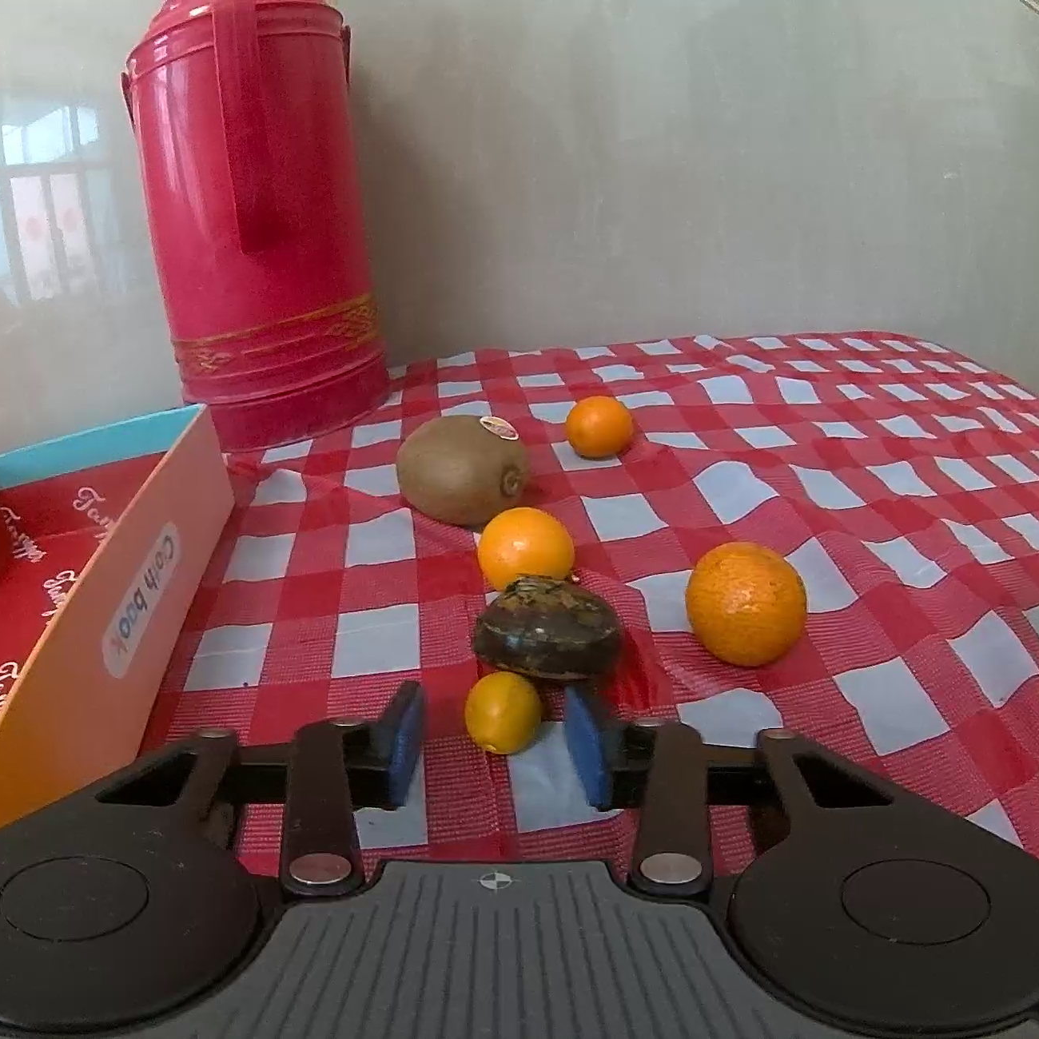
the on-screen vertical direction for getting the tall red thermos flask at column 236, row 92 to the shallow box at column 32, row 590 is down
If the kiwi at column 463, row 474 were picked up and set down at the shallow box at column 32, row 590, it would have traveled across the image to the left.
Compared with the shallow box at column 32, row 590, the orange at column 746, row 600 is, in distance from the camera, closer.
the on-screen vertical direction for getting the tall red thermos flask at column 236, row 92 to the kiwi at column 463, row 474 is down
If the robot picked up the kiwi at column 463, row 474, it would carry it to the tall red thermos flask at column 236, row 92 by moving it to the left in the frame.
